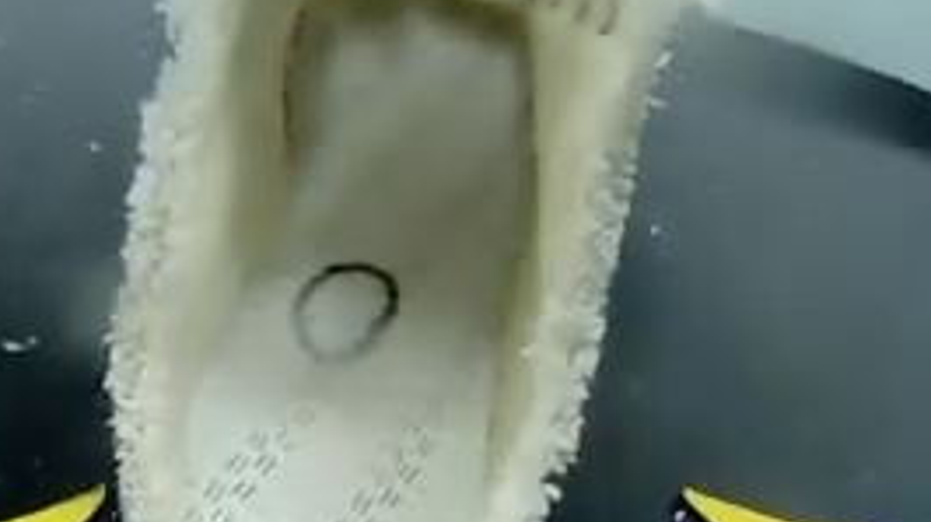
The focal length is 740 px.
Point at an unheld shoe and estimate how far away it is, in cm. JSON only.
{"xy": [383, 120], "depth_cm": 21.5}
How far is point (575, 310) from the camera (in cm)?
11.4
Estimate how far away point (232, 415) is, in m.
0.145
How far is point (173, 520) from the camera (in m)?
0.098
